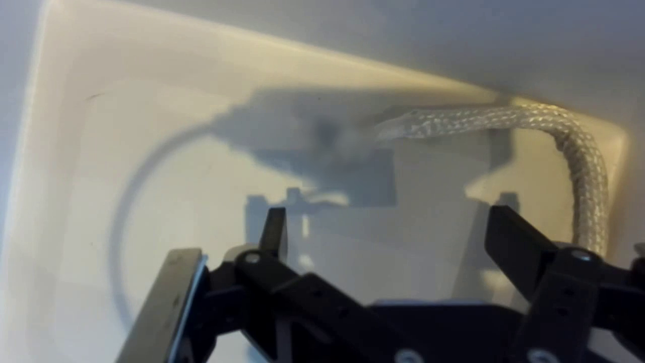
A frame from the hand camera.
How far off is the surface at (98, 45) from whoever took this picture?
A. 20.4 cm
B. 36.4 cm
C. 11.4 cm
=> A. 20.4 cm
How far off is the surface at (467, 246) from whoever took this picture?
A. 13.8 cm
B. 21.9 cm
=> B. 21.9 cm
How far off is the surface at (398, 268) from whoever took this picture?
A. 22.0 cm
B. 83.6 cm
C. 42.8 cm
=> A. 22.0 cm
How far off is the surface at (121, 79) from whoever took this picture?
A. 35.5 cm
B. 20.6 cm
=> B. 20.6 cm
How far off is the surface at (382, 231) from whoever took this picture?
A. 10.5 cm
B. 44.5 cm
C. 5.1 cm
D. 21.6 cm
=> D. 21.6 cm
